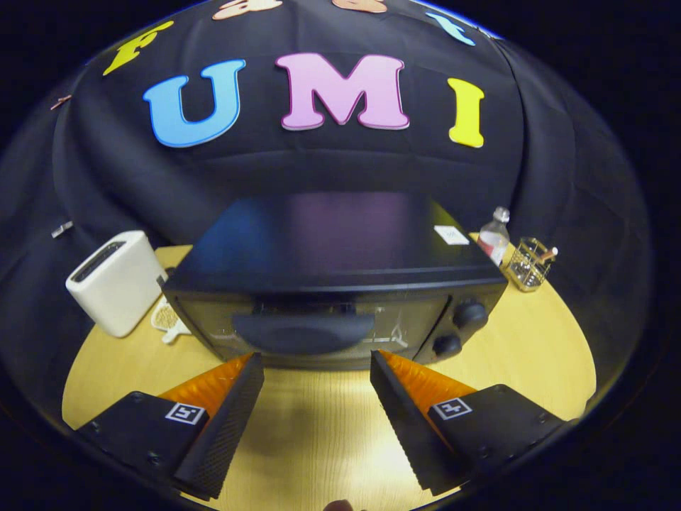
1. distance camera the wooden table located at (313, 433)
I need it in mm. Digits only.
197
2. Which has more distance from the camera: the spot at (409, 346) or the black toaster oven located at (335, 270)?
spot at (409, 346)
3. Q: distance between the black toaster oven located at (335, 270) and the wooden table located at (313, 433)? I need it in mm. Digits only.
231
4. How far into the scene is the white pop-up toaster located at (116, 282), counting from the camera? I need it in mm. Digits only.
278
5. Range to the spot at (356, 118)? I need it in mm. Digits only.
570
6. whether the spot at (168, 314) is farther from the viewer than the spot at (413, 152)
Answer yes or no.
No
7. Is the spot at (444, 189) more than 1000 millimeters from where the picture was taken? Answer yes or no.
No
